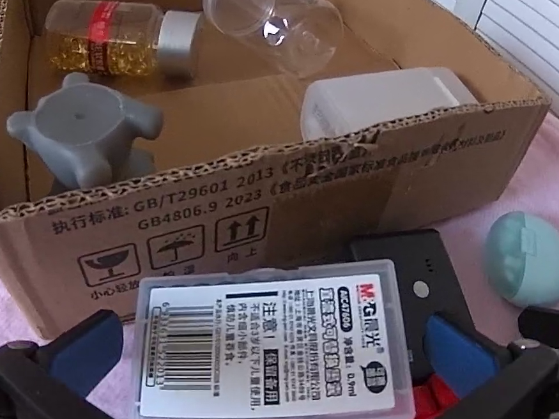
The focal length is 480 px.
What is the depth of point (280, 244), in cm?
18.5
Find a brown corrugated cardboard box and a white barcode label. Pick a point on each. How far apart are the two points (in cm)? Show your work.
Brown corrugated cardboard box: at (237, 195), depth ≈ 15.2 cm
White barcode label: at (283, 348), depth ≈ 13.3 cm
Difference in the image plane ≈ 4.6 cm
Depth difference = 15.2 - 13.3 = 1.9 cm
Distance = √(difference in the image plane² + depth difference²) = √(4.6² + 1.9²) = 5.0 cm
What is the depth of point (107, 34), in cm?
24.0
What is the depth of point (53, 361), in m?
0.095
